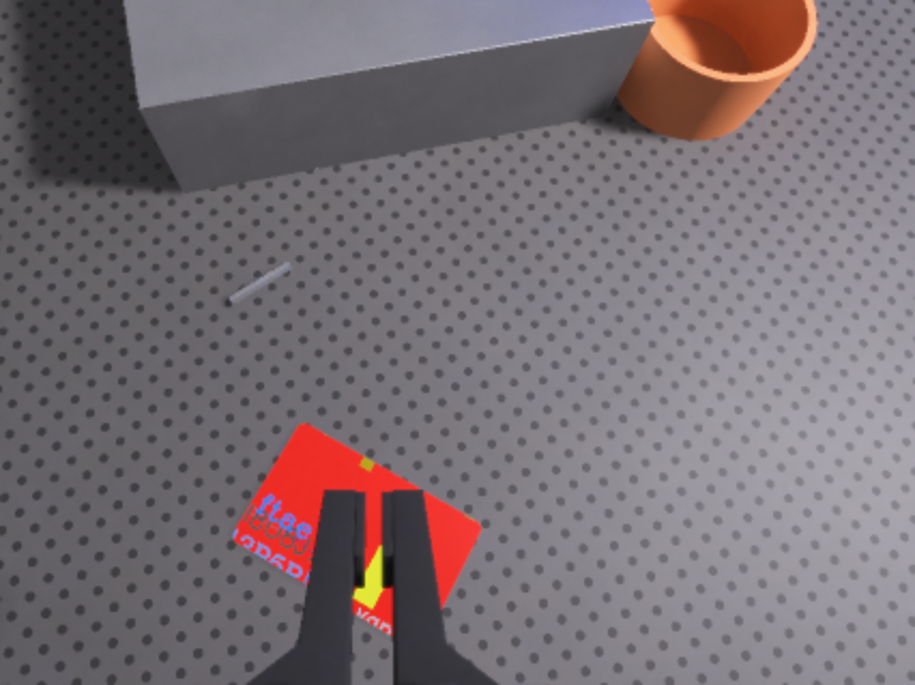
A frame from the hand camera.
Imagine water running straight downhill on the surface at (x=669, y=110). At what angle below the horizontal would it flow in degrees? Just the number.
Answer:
88
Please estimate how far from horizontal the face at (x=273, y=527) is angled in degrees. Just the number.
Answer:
0
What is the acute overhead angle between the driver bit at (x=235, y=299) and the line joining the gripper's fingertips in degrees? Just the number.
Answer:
35
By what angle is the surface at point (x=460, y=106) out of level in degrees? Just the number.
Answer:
90
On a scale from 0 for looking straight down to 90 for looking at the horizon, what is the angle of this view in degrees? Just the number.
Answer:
18
